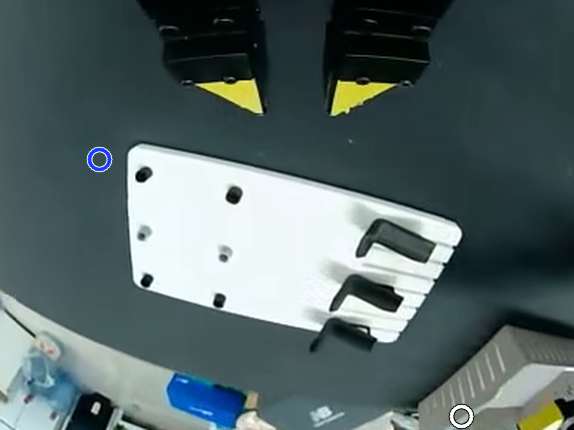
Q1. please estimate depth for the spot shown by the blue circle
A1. About 25.1 cm.

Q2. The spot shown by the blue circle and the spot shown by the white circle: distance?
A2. About 51.3 cm, straight-line.

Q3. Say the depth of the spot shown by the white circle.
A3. 29.9 cm.

